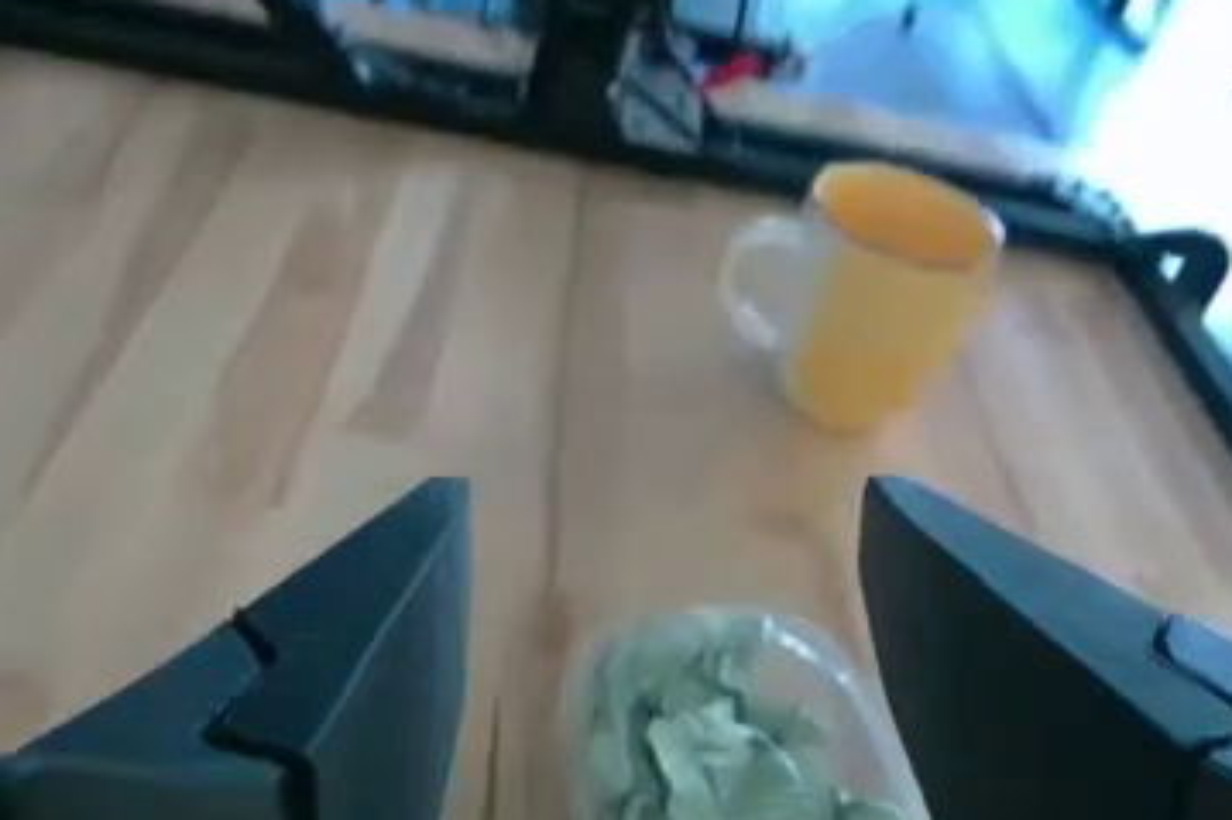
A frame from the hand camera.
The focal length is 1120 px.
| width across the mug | 4.4 inches |
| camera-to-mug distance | 18.1 inches |
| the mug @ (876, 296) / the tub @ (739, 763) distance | 8.8 inches |
